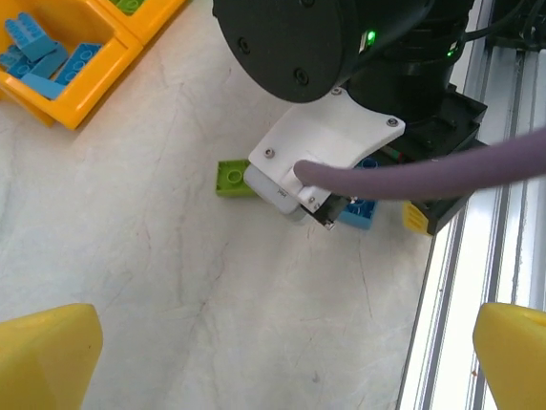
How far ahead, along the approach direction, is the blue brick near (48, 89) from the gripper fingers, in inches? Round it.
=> 12
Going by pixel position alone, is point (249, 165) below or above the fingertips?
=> Above.
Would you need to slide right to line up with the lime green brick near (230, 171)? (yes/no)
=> No.
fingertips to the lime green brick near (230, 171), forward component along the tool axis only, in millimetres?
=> 230
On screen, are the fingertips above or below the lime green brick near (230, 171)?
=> Below.
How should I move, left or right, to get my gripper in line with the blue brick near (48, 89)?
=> left
